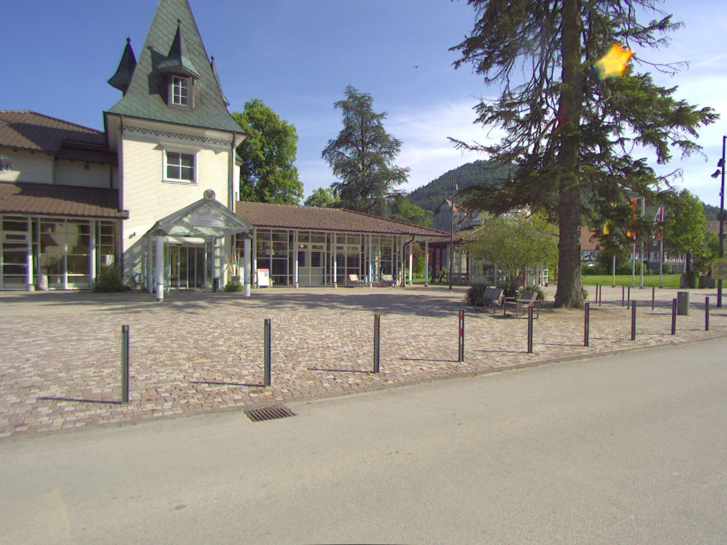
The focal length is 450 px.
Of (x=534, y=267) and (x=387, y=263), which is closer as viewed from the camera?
(x=387, y=263)

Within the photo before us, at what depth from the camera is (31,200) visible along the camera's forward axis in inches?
788

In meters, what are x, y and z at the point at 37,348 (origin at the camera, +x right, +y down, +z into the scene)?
(-5.67, 1.26, 7.72)

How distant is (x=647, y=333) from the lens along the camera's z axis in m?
10.8

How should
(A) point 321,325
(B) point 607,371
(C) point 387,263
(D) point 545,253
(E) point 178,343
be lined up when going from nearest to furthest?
1. (B) point 607,371
2. (E) point 178,343
3. (A) point 321,325
4. (D) point 545,253
5. (C) point 387,263

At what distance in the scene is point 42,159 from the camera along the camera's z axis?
2341cm

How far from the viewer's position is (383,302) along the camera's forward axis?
52.9 feet

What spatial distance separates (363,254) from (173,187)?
11790 millimetres

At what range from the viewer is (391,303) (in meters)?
15.6

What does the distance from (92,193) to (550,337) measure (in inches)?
914

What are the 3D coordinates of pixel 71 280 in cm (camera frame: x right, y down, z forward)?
(-1402, 38, 2133)

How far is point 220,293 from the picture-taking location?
1847cm

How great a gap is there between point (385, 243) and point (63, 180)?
64.0 ft

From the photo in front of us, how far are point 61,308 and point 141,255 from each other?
31.8 ft

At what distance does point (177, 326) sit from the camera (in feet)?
33.4

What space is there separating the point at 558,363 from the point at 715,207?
56.0 ft

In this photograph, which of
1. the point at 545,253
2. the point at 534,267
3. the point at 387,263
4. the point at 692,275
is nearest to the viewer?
the point at 545,253

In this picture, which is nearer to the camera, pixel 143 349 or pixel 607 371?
pixel 607 371

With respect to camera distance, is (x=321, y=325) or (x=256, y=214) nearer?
(x=321, y=325)

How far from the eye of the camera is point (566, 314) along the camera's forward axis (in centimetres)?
1406

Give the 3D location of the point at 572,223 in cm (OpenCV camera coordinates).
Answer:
(752, -168, 1615)

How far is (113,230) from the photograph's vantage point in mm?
22003

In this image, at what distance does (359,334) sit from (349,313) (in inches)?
126
